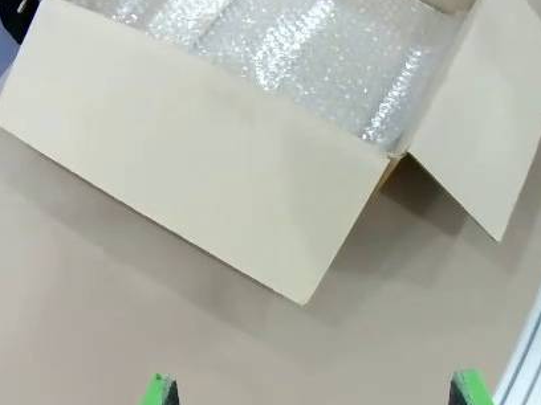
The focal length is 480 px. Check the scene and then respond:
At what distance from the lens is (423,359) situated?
389mm

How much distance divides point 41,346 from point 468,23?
46.9 cm

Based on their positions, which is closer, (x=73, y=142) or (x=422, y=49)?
(x=73, y=142)

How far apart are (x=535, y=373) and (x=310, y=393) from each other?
1.102ft

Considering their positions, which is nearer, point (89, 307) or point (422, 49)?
point (89, 307)

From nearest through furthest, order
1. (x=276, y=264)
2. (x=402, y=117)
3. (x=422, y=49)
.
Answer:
(x=276, y=264) < (x=402, y=117) < (x=422, y=49)

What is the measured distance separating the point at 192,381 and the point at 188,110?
220 mm

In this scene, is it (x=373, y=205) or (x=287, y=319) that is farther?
(x=373, y=205)

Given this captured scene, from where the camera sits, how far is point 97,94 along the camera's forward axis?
0.373m

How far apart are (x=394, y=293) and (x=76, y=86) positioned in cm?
32.7

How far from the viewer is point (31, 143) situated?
0.388 m

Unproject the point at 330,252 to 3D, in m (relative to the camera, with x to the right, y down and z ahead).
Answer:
(0.044, 0.036, 0.345)

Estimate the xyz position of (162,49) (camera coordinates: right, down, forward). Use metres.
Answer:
(-0.085, -0.121, 0.361)

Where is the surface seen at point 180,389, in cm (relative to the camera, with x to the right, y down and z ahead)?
(-7.7, 15.5, 37.6)

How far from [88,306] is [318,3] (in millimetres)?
382

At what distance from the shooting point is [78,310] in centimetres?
39.4

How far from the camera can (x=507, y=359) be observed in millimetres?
390

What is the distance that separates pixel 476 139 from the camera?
1.170 ft

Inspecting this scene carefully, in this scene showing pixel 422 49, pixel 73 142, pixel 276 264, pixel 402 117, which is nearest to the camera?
pixel 276 264

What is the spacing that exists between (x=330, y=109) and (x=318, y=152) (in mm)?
117

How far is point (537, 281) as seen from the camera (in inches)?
16.28

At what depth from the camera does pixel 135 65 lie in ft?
1.198

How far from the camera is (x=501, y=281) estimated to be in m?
0.412
